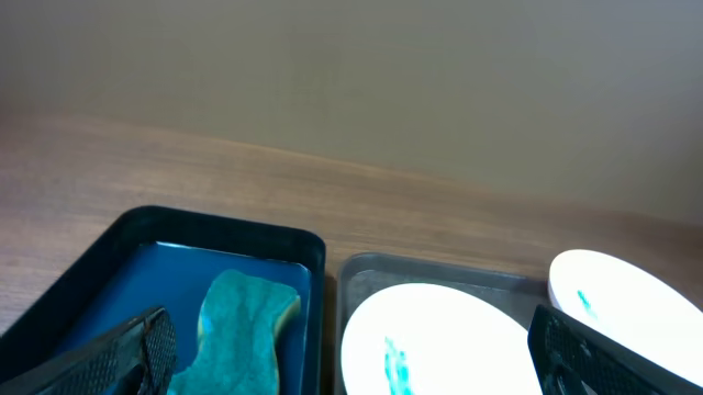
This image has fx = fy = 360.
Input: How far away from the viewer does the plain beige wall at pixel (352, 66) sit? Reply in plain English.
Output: I'd say 21in.
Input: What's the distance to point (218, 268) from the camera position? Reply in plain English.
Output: It's 13in away.
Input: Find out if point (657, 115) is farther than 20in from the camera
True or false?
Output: True
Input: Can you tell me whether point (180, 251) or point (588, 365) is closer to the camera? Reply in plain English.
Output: That would be point (588, 365).
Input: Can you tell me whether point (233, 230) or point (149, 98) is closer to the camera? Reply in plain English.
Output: Looks like point (233, 230).
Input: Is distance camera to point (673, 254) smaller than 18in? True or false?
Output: False
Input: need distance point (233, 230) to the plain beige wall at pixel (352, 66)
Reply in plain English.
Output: approx 13in
